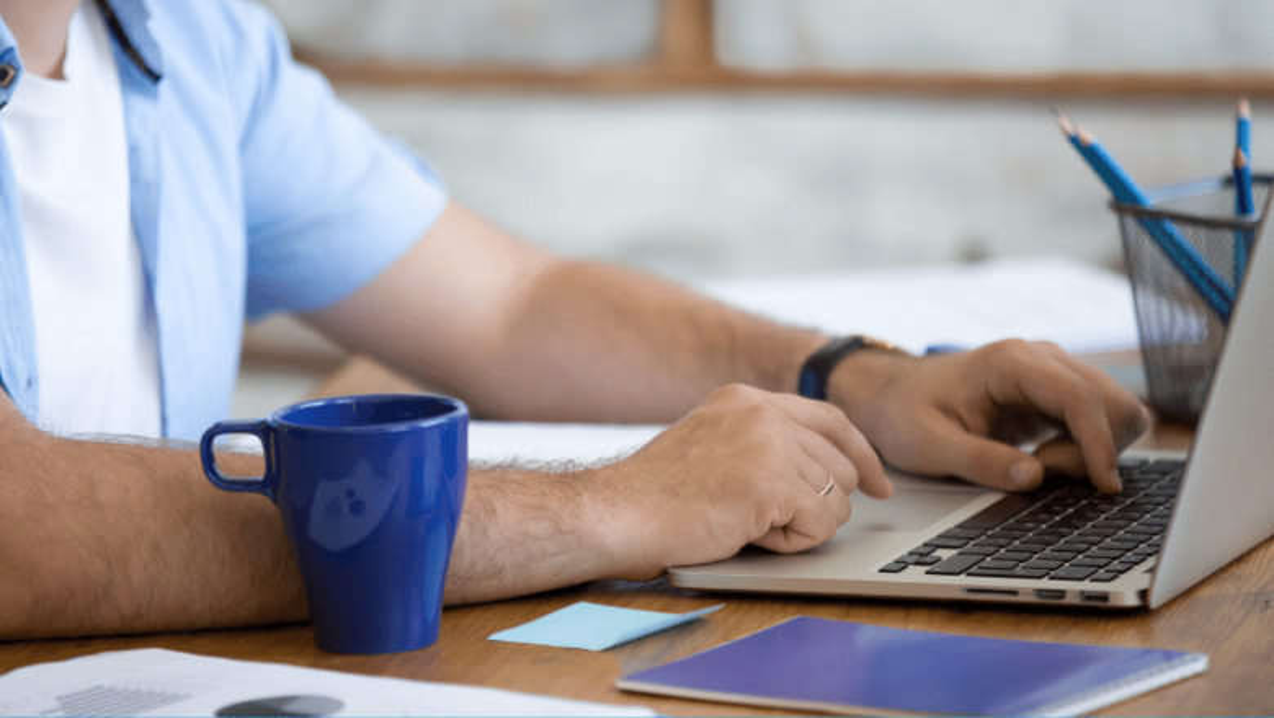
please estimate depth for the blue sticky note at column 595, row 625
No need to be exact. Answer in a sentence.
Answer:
The blue sticky note at column 595, row 625 has a depth from the camera of 843 millimetres.
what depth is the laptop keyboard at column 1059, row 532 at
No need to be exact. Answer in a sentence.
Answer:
The camera's distance to the laptop keyboard at column 1059, row 532 comes out to 920 millimetres.
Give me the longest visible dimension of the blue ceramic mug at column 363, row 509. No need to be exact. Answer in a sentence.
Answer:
Measured along its longest side, the blue ceramic mug at column 363, row 509 is about 102 millimetres.
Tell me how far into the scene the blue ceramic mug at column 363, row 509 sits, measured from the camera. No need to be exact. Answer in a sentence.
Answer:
The depth of the blue ceramic mug at column 363, row 509 is 789 millimetres.
